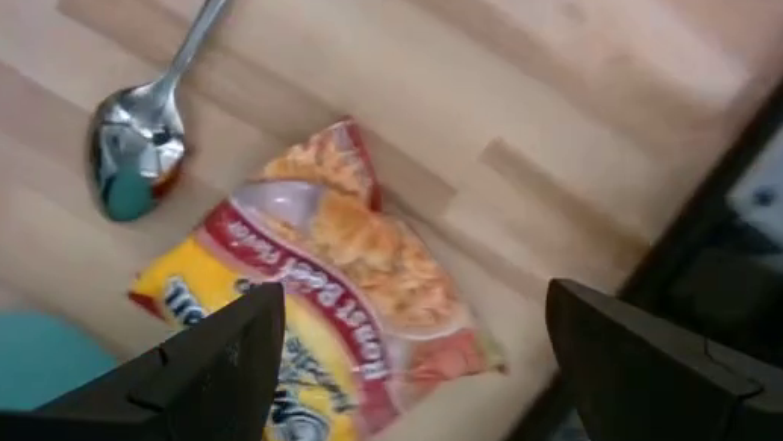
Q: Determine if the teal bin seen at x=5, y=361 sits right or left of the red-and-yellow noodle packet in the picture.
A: Left.
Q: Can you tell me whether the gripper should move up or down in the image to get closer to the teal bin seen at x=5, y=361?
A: Down.
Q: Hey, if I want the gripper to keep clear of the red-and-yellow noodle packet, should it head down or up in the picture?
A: Up.
